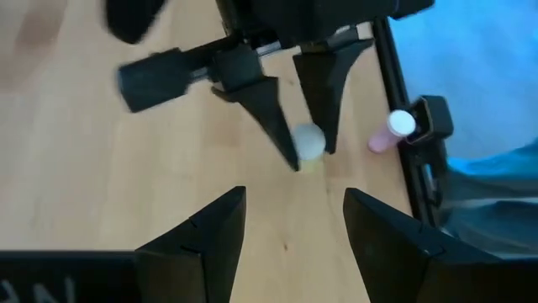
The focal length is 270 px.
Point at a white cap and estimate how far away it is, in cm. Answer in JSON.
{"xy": [400, 121], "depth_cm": 27.3}
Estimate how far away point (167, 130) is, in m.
0.316
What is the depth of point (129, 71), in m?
0.124
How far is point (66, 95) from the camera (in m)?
0.321
